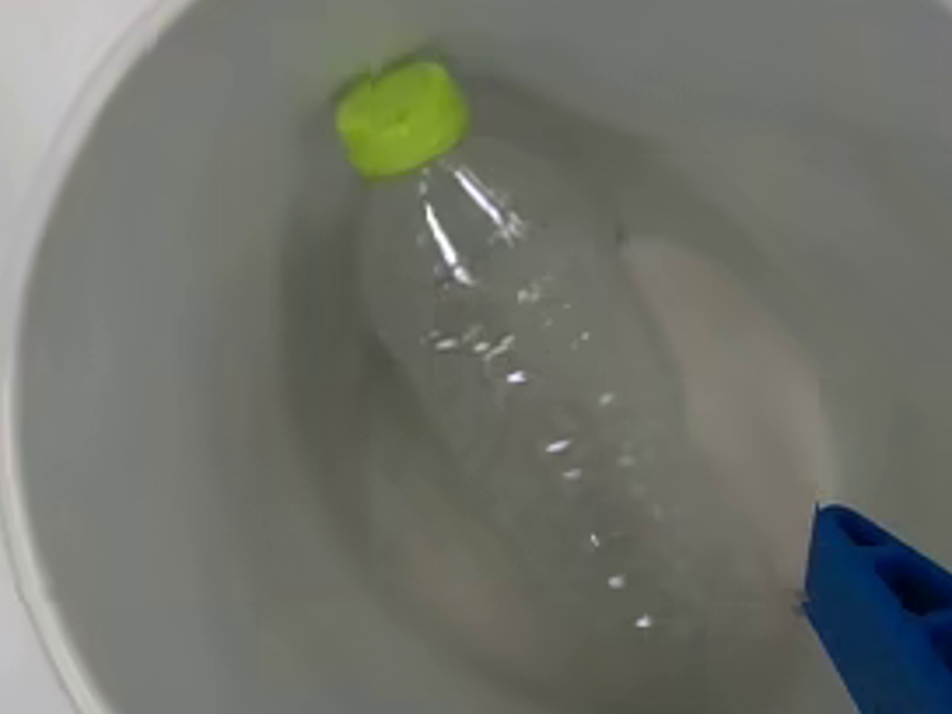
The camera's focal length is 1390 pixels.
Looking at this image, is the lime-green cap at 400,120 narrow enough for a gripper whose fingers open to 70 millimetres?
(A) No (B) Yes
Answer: B
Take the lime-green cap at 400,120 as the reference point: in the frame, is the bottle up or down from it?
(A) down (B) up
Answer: A
